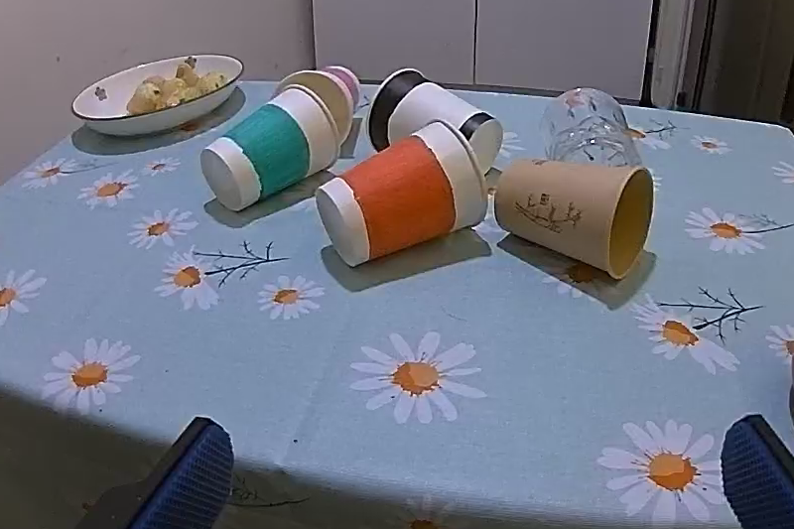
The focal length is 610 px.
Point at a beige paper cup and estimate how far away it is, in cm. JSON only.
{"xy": [588, 213], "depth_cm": 35.0}
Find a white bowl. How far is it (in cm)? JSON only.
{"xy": [108, 119], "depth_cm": 52.5}
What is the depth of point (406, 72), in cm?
48.1
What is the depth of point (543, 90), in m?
1.77
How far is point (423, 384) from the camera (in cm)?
30.2
